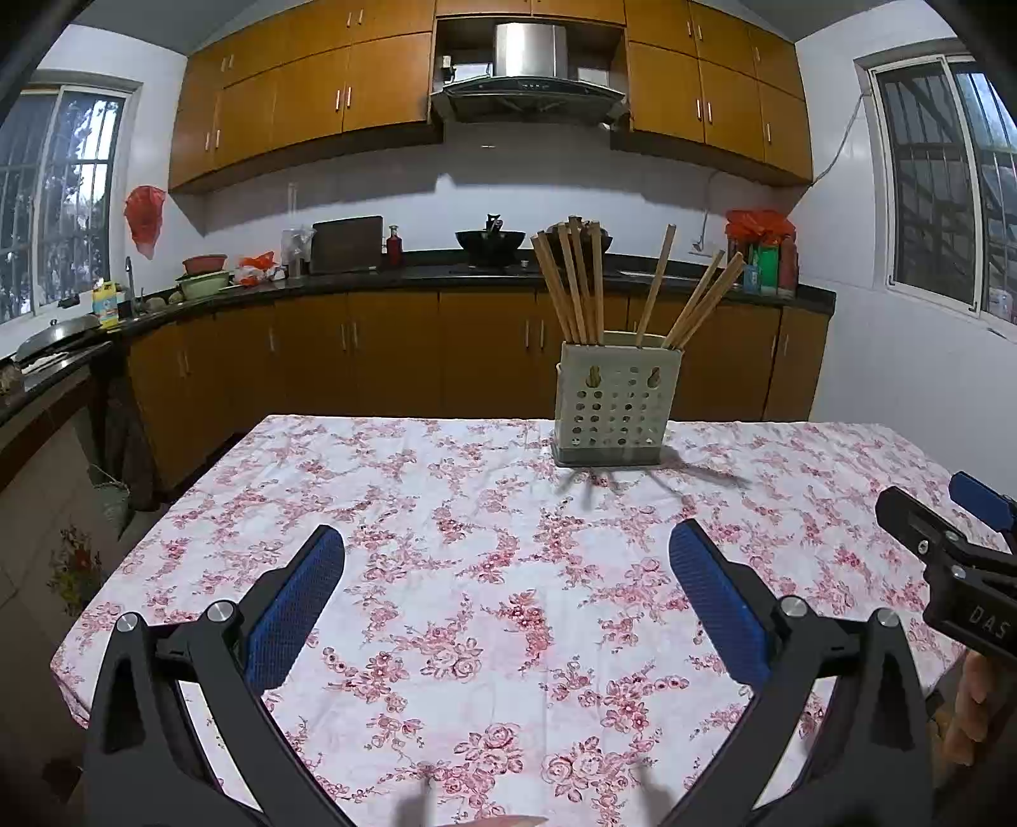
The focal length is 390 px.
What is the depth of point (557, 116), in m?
1.56
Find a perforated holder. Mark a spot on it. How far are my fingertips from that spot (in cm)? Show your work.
Where the fingertips would meet: pixel (506, 515), depth ~ 13.1 cm
Perforated holder: pixel (616, 389), depth ~ 40.9 cm
Ahead = object depth - fingertip depth = 40.9 - 13.1 = 27.8 cm
Right of the fingertips ~ 11.7 cm
Down from the fingertips ~ -6.1 cm
Straight-line distance = sqrt(ahead**2 + right**2 + down**2) = sqrt(27.8**2 + 11.7**2 + (-6.1)**2) = 30.8 cm
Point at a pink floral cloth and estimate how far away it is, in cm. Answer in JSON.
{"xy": [506, 644], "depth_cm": 23.0}
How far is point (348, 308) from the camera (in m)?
1.49
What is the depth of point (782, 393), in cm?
164.7
